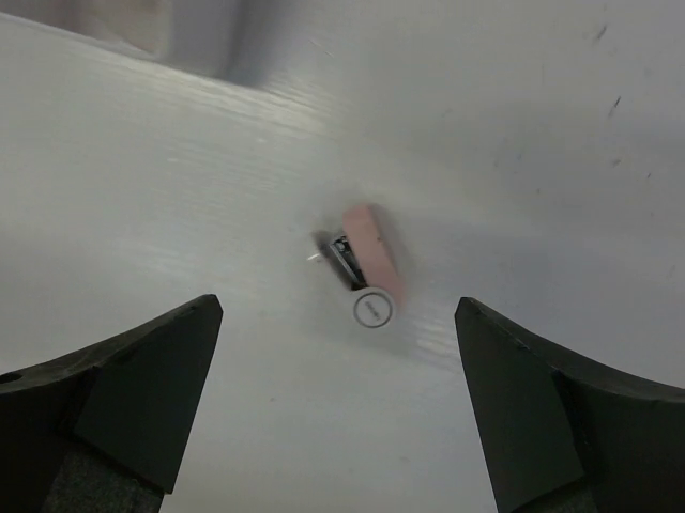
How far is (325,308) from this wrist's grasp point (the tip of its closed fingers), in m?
0.111

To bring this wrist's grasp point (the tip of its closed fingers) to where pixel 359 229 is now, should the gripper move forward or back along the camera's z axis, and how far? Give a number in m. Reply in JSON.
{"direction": "forward", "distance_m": 0.071}

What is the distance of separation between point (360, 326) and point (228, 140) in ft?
0.439

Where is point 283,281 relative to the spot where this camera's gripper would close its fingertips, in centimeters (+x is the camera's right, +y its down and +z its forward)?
(-3.6, -0.2, 10.6)

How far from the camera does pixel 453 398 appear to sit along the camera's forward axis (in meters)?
0.271

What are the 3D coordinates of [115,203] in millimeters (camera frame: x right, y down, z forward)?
(-141, -30, 248)

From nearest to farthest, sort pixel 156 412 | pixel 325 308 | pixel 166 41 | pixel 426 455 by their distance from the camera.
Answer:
1. pixel 156 412
2. pixel 166 41
3. pixel 325 308
4. pixel 426 455

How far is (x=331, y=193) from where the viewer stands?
0.238 metres

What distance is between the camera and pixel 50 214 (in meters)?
0.253

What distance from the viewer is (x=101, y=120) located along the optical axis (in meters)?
0.234

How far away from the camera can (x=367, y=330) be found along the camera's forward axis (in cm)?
26.1

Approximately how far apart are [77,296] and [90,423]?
0.229 metres

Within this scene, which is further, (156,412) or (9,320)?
(9,320)

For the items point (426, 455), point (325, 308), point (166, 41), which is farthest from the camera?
point (426, 455)

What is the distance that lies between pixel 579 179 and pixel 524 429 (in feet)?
0.591

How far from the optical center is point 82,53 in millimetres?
225

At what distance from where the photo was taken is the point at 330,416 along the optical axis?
0.281 meters

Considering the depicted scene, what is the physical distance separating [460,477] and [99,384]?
0.275 metres

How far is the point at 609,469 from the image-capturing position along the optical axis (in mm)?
62

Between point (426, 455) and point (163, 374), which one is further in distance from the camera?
point (426, 455)

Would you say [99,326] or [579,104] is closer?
[579,104]

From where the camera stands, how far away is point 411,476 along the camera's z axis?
291mm

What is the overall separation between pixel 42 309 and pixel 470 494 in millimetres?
316

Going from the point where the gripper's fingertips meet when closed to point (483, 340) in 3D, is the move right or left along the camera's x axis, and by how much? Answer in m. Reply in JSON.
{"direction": "right", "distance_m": 0.043}

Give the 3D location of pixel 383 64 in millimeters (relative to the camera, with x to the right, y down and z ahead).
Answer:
(17, -98, 217)

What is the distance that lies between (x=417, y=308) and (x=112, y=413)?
0.191m

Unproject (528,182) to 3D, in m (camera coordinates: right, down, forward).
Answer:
(0.097, -0.039, 0.229)
